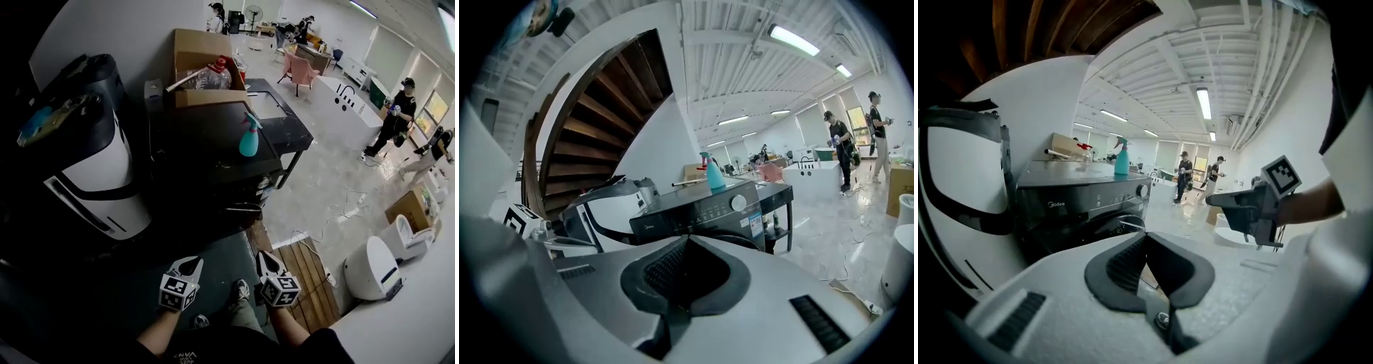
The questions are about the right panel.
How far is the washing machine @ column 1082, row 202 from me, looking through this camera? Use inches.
Looks like 12.2 in.
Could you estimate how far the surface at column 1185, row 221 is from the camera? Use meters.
Estimated at 2.262 m.
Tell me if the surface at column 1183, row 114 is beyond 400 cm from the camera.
no
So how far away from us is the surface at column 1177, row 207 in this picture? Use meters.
About 3.004 m.
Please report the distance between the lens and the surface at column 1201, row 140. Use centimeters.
Approximately 444.3 cm.
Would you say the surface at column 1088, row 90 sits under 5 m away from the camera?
yes
